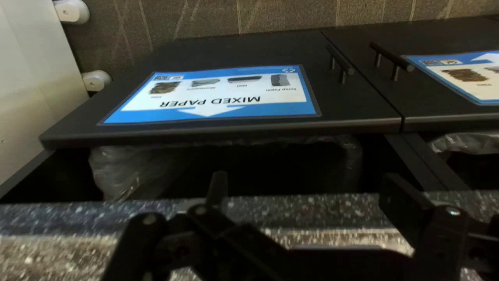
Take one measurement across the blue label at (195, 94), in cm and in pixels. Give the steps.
Actual size ≈ 28.6 cm
Endpoints: (127, 98), (310, 89)
Apparent size = √((310 − 127)² + (98 − 89)²) = 183 px
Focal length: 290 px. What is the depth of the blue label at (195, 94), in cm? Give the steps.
Distance = focal length × actual size / apparent size = 290 × 28.6 / 183 = 45.3 cm
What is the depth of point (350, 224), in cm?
18.8
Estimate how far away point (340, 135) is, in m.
0.368
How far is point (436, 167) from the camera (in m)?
0.288
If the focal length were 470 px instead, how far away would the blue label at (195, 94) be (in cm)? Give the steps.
Distance = focal length × actual size / apparent size = 470 × 28.6 / 183 = 73.5 cm
